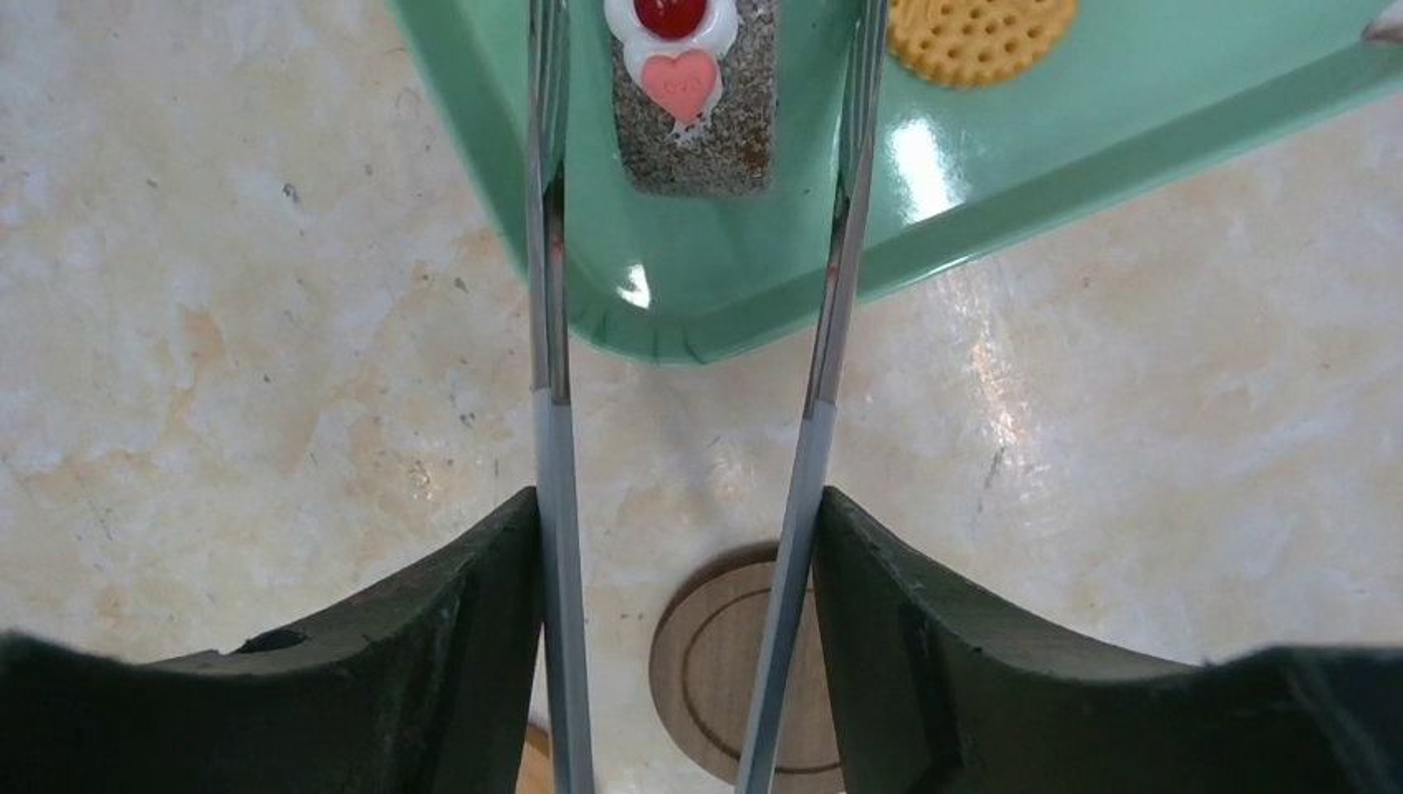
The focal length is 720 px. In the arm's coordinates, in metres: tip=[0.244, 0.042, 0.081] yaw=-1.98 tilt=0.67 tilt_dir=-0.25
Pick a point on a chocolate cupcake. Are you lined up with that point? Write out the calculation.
Chocolate cupcake: at (687, 91)
Where the gripper would land if it went straight down: (716, 424)
Error right in the picture ≈ 0.001 m
Error up in the picture ≈ 0.081 m
Picture right, in the arm's axes = (cos(yaw), sin(yaw)) = (cos(-1.98), sin(-1.98)) = (-0.398, -0.917)
Picture up, in the arm's axes = (-sin(yaw), cos(yaw)) = (0.917, -0.398)
Move = error right × picture right + error up × picture up = 0.001 × (-0.398, -0.917) + 0.081 × (0.917, -0.398) = (0.074, -0.033) m
Goal = tip + move = (0.244, 0.042) + (0.074, -0.033) = (0.318, 0.009) m
Distance to move = √(0.074² + (-0.033)²) = 0.081 m
Lined up (within 0.02 m)? 0.081 ≥ 0.02, so no
